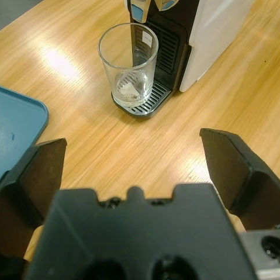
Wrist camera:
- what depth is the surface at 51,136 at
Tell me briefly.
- It's roughly 0.287 metres from the lens.
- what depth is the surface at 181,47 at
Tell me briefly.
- It's roughly 0.218 metres from the lens.
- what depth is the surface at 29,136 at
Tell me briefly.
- It's roughly 0.284 metres from the lens.
